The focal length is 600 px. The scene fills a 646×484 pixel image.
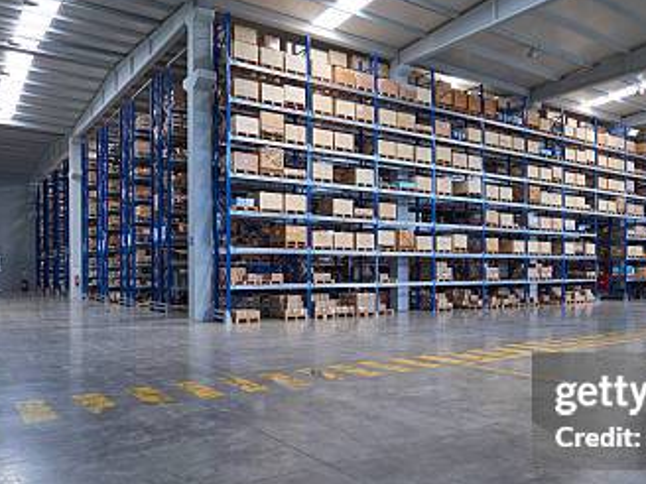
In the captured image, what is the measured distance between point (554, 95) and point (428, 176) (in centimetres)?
597

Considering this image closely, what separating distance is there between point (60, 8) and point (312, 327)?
33.5 ft

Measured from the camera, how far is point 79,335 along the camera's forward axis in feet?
38.2

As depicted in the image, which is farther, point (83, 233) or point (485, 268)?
point (83, 233)

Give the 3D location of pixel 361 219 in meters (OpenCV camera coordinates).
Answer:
(1.10, -0.59, 16.02)

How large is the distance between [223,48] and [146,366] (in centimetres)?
931

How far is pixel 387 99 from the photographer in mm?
17057

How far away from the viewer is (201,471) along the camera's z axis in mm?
3575

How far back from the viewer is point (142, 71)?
60.8 feet

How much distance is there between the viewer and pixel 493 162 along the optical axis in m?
20.2

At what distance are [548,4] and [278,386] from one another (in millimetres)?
10922

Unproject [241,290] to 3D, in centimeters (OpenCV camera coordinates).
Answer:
(-183, 116, 1448)

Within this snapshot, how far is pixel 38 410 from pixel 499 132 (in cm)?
1768

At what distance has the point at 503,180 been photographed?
63.4ft

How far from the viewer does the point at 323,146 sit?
1558cm

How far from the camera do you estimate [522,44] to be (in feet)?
55.2

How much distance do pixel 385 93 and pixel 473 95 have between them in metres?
4.27

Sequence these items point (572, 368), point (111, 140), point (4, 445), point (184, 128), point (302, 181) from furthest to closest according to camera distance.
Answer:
point (111, 140) → point (184, 128) → point (302, 181) → point (572, 368) → point (4, 445)

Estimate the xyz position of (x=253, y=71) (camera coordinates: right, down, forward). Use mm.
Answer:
(-1601, -4169, 15465)

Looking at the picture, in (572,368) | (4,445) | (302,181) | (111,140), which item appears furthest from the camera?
(111,140)

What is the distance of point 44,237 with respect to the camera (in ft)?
124

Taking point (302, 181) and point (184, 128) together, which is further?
point (184, 128)

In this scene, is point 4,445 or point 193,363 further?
point 193,363
